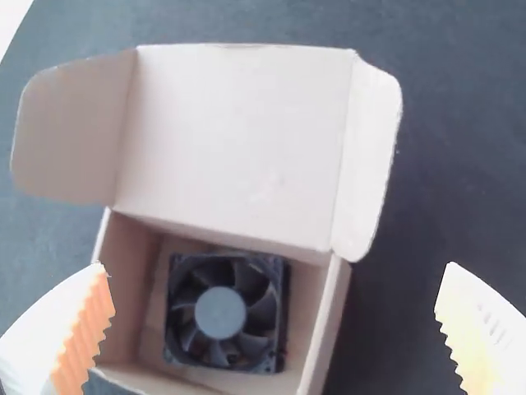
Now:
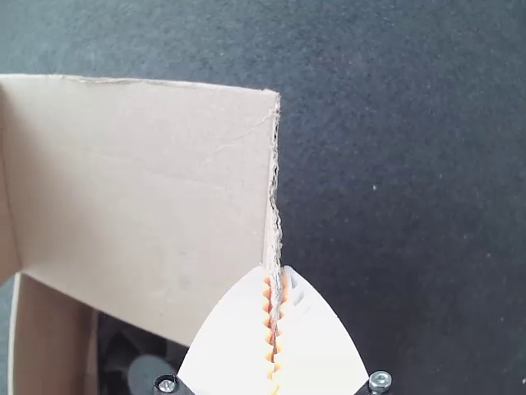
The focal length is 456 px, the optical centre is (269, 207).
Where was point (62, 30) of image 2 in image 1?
[123, 42]
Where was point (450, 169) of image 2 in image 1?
[453, 142]
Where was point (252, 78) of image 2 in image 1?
hidden
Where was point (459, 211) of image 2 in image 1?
[462, 171]
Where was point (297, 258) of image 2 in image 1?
hidden
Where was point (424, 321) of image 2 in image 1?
[443, 254]
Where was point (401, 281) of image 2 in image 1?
[422, 224]
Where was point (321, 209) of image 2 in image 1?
hidden
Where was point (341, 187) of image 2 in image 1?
hidden
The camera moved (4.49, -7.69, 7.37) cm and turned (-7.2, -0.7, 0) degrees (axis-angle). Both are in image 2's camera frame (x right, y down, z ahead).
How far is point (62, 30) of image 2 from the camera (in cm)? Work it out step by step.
Match in image 1: (123, 42)
Lens distortion: too large to triangulate
Depth by eye ≈ 39.7 cm
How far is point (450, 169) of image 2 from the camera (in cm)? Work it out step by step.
Match in image 1: (453, 142)
Lens distortion: too large to triangulate
Depth by eye ≈ 27.6 cm
